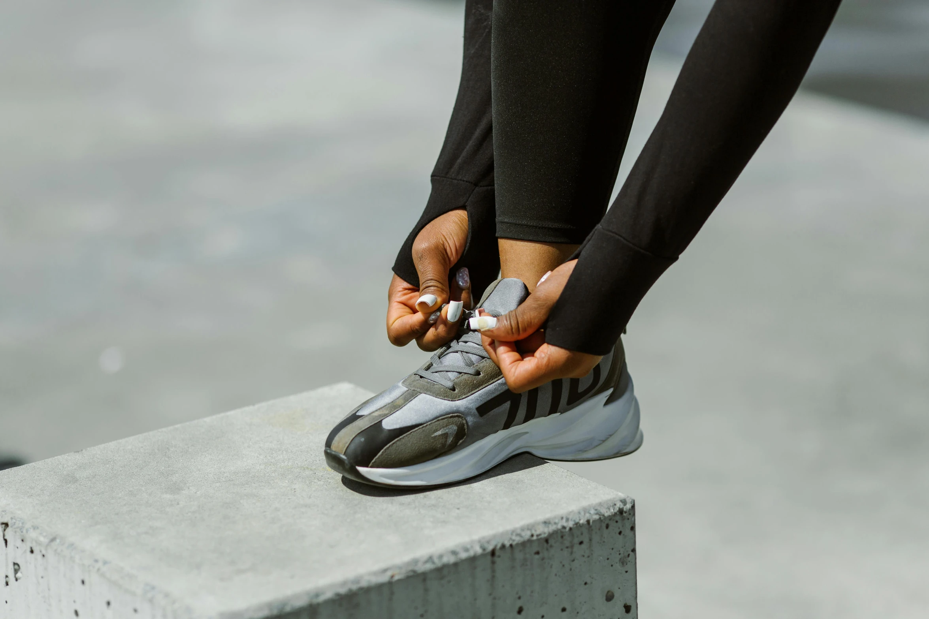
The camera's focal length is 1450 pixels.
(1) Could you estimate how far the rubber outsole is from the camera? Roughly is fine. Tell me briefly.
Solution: Somewhere near 4 feet.
